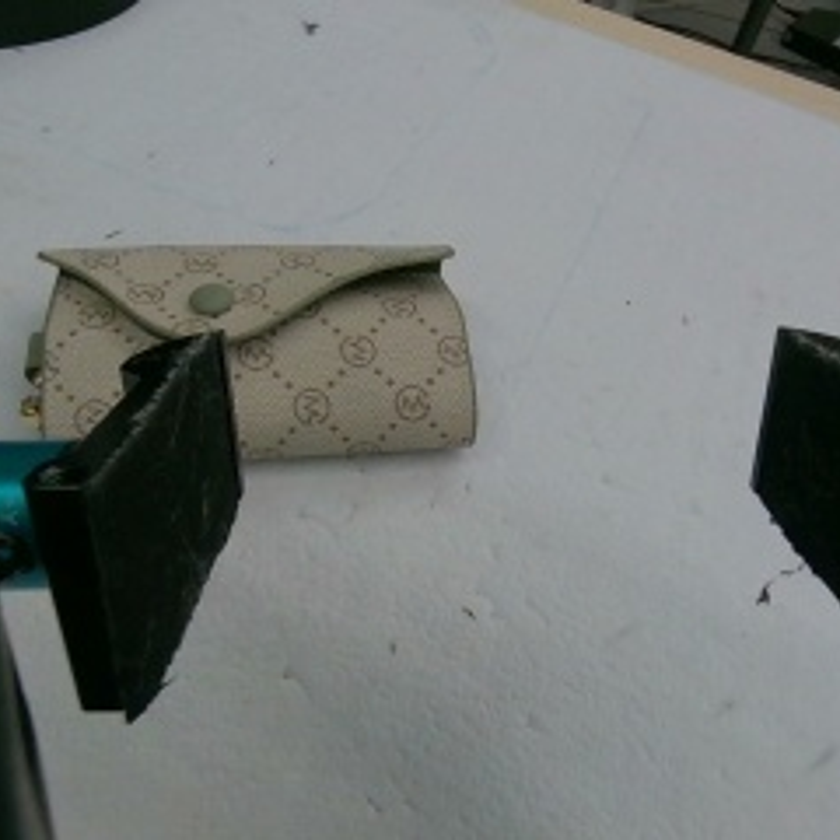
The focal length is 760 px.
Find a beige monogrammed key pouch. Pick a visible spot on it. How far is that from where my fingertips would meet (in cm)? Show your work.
Where the fingertips would meet: pixel (496, 463), depth ≈ 11.2 cm
Beige monogrammed key pouch: pixel (274, 362), depth ≈ 18.0 cm
Ahead = object depth − fingertip depth = 18.0 − 11.2 = 6.8 cm
Right of the fingertips ≈ -4.7 cm
Down from the fingertips ≈ -2.0 cm
Distance = √(ahead² + right² + down²) = √(6.8² + (-4.7)² + (-2.0)²) = 8.5 cm
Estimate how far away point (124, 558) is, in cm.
7.5
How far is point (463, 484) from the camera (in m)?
0.195
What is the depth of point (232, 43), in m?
0.308
